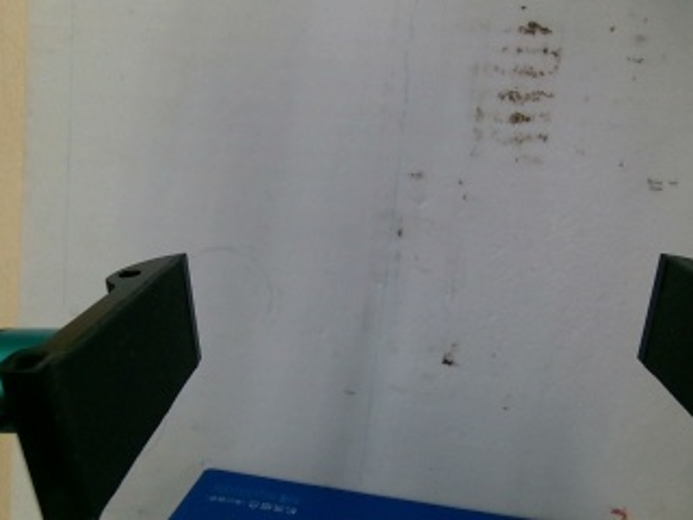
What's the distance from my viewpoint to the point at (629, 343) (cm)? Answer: 24.8 centimeters
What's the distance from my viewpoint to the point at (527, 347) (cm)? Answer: 25.4 centimeters
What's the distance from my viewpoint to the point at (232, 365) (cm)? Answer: 27.0 centimeters
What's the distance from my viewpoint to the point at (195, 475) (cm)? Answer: 28.0 centimeters
